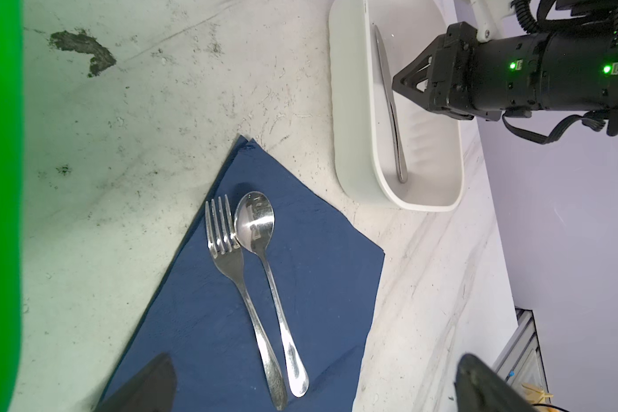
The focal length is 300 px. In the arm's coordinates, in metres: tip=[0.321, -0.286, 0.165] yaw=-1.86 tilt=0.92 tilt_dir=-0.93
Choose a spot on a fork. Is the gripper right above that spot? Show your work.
Fork: at (225, 248)
Going straight down, the gripper lands at: (185, 321)
Gap right in the picture: about 0.024 m
Gap up in the picture: about 0.047 m
Picture right, in the arm's axes = (cos(yaw), sin(yaw)) = (cos(-1.86), sin(-1.86)) = (-0.285, -0.958)
Picture up, in the arm's axes = (-sin(yaw), cos(yaw)) = (0.958, -0.285)
Move = gap right * picture right + gap up * picture up = 0.024 * (-0.285, -0.958) + 0.047 * (0.958, -0.285) = (0.038, -0.036) m
Target = tip + move = (0.321, -0.286) + (0.038, -0.036) = (0.359, -0.322) m
Length of the move = sqrt(0.038^2 + (-0.036)^2) = 0.052 m
Lined up (within 0.02 m)? 0.052 >= 0.02, so no
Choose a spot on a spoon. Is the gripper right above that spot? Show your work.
Spoon: at (254, 211)
Going straight down, the gripper lands at: (185, 321)
Gap right in the picture: about 0.038 m
Gap up in the picture: about 0.072 m
Picture right, in the arm's axes = (cos(yaw), sin(yaw)) = (cos(-1.86), sin(-1.86)) = (-0.285, -0.958)
Picture up, in the arm's axes = (-sin(yaw), cos(yaw)) = (0.958, -0.285)
Move = gap right * picture right + gap up * picture up = 0.038 * (-0.285, -0.958) + 0.072 * (0.958, -0.285) = (0.058, -0.057) m
Target = tip + move = (0.321, -0.286) + (0.058, -0.057) = (0.379, -0.343) m
Length of the move = sqrt(0.058^2 + (-0.057)^2) = 0.081 m
Lined up (within 0.02 m)? 0.081 >= 0.02, so no
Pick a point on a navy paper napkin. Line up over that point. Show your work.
Navy paper napkin: at (325, 261)
Going straight down, the gripper lands at: (185, 321)
Gap right in the picture: about 0.123 m
Gap up in the picture: about 0.040 m
Picture right, in the arm's axes = (cos(yaw), sin(yaw)) = (cos(-1.86), sin(-1.86)) = (-0.285, -0.958)
Picture up, in the arm's axes = (-sin(yaw), cos(yaw)) = (0.958, -0.285)
Move = gap right * picture right + gap up * picture up = 0.123 * (-0.285, -0.958) + 0.040 * (0.958, -0.285) = (0.003, -0.129) m
Target = tip + move = (0.321, -0.286) + (0.003, -0.129) = (0.324, -0.415) m
Length of the move = sqrt(0.003^2 + (-0.129)^2) = 0.129 m
Lined up already (within 0.02 m)? 0.129 >= 0.02, so no
